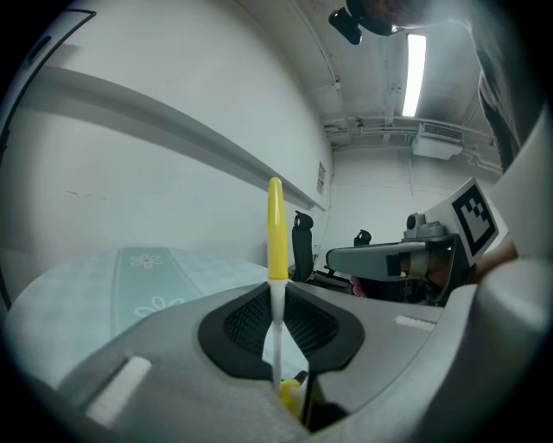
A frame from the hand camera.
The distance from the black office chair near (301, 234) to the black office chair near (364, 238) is 118.4 cm.
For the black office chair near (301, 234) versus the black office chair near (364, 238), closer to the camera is the black office chair near (301, 234).
